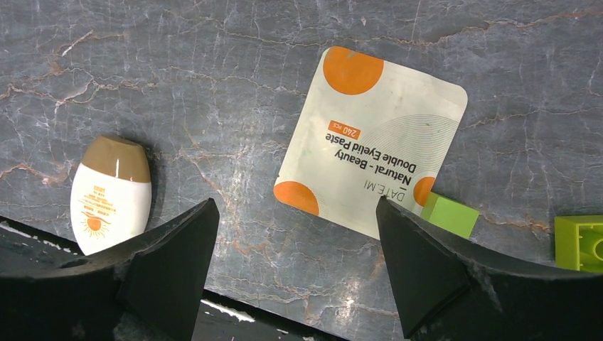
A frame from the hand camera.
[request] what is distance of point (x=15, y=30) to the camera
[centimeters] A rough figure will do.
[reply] Approximately 25 cm
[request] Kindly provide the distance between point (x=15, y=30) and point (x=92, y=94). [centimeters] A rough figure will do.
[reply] Approximately 9 cm
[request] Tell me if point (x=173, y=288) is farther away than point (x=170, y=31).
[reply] No
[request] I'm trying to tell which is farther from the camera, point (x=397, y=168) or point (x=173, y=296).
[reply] Point (x=397, y=168)
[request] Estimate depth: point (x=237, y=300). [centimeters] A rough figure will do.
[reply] Approximately 23 cm
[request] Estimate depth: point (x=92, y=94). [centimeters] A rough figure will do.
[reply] Approximately 24 cm
